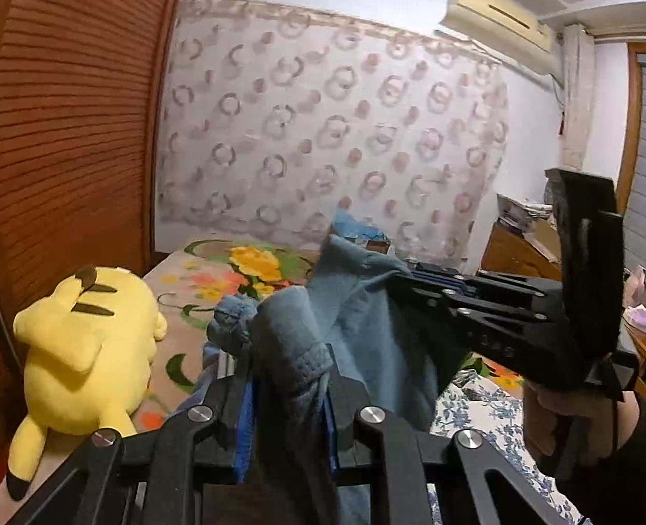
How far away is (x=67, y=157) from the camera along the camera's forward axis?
49.1 cm

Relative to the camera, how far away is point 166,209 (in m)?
1.89

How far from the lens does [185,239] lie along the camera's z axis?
6.454 ft

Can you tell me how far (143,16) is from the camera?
1.891 ft

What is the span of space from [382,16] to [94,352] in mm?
2130

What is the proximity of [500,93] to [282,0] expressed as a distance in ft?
4.91

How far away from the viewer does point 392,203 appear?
195.8 cm

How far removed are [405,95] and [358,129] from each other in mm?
373

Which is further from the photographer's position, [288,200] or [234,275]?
[288,200]

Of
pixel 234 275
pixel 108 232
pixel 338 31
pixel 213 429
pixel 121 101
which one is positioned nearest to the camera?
pixel 213 429

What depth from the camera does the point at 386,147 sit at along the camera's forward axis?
1841mm

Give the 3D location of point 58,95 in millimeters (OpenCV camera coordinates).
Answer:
(-496, -338, 402)

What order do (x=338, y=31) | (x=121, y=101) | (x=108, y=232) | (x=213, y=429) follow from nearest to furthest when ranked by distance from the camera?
1. (x=213, y=429)
2. (x=121, y=101)
3. (x=108, y=232)
4. (x=338, y=31)

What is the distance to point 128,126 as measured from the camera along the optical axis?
0.71 metres

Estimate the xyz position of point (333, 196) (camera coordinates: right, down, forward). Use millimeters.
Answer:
(67, -400, 1923)

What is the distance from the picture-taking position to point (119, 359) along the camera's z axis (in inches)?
15.92

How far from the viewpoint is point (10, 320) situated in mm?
374

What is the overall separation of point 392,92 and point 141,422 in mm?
1964

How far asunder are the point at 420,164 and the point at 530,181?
2.997 feet

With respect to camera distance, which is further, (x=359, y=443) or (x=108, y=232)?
(x=108, y=232)

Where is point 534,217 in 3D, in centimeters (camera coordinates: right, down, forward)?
(138.3, -30.5, 175.2)

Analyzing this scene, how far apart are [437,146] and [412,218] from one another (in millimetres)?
492
